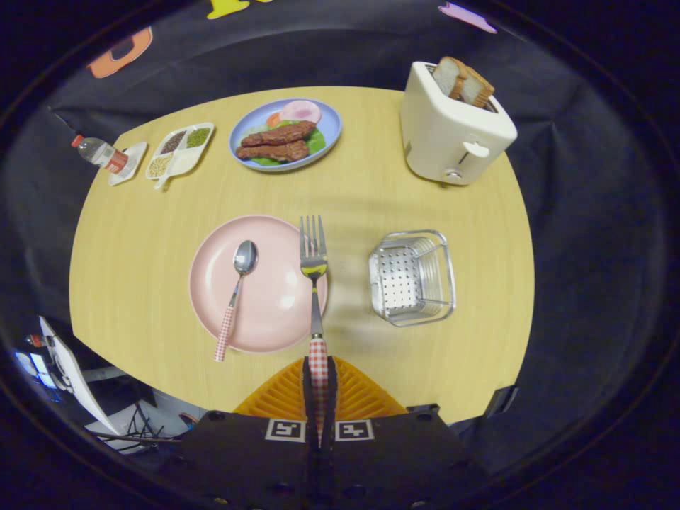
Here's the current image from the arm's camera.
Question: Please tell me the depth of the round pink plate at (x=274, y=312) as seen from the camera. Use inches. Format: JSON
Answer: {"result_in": 11.5}

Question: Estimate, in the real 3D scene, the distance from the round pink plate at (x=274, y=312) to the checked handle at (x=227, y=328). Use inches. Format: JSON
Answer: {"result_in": 2.8}

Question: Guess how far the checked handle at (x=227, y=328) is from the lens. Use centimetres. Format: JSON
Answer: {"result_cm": 26.4}

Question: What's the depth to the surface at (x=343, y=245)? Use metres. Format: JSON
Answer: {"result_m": 0.319}

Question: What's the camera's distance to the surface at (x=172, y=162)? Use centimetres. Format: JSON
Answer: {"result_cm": 33.1}

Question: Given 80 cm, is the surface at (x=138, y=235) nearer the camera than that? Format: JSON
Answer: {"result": true}

